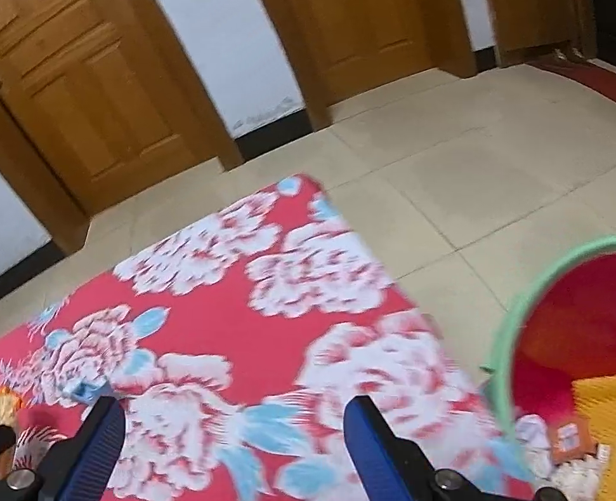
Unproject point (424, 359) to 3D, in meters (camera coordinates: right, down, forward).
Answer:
(0.071, 0.062, 0.218)

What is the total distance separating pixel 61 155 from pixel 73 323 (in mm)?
1719

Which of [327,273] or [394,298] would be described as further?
[327,273]

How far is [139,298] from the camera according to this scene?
342 mm

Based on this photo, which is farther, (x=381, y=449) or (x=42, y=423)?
(x=42, y=423)

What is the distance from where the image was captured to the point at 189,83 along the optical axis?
57.08 inches

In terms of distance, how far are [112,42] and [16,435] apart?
173.3 centimetres

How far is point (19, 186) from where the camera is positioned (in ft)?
4.621

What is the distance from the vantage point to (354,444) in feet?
0.340

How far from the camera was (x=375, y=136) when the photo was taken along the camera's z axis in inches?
61.77

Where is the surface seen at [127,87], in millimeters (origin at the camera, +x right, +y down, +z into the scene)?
(-784, -783, 1551)

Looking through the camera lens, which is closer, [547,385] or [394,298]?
[394,298]

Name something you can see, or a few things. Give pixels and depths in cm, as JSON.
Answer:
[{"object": "green-rimmed red bin", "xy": [504, 331], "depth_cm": 25.8}]

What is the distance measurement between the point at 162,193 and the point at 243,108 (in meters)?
0.580

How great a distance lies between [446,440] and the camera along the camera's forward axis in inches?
7.01

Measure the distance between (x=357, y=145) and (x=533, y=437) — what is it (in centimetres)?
135.6

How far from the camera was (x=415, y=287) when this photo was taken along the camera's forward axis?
97.0 cm

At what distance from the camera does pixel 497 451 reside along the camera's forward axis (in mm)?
164
